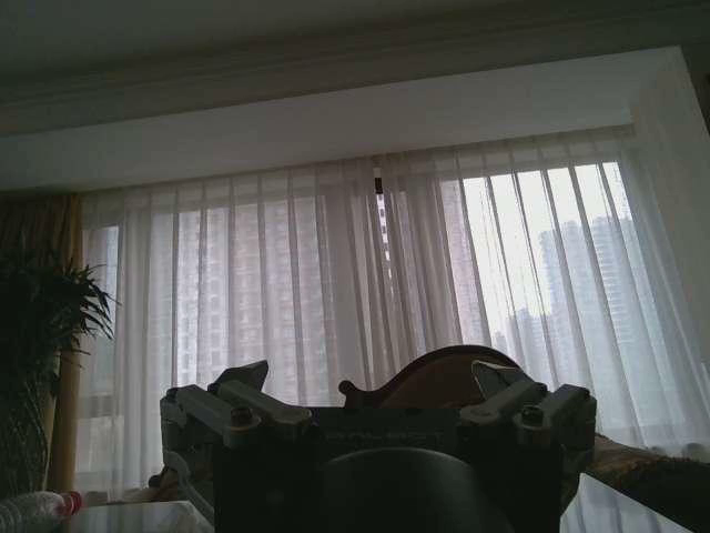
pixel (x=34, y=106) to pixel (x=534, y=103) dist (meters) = 2.47
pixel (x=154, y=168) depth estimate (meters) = 2.54
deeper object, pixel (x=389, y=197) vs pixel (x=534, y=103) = pixel (x=389, y=197)
